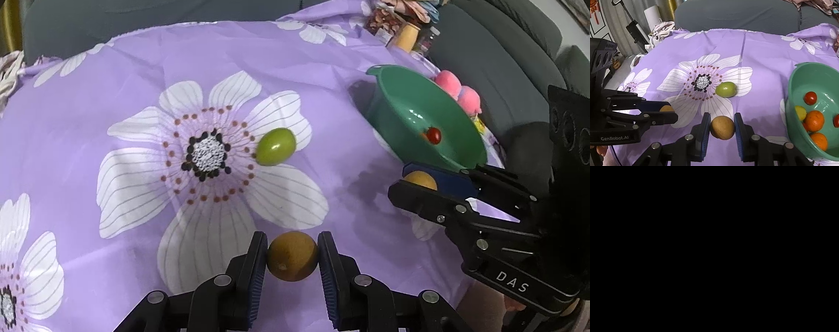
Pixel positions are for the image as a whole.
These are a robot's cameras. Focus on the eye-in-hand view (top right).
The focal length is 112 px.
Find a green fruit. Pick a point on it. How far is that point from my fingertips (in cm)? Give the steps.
Where the fingertips would meet: pixel (724, 119), depth ≈ 12.9 cm
Green fruit: pixel (726, 89), depth ≈ 23.5 cm
Ahead = object depth − fingertip depth = 23.5 − 12.9 = 10.6 cm
Right of the fingertips ≈ 0.5 cm
Down from the fingertips ≈ -3.4 cm
Straight-line distance = √(ahead² + right² + down²) = √(10.6² + 0.5² + (-3.4)²) = 11.1 cm
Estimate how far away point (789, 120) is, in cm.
14.9
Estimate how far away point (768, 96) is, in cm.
20.9
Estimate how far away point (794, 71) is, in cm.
17.1
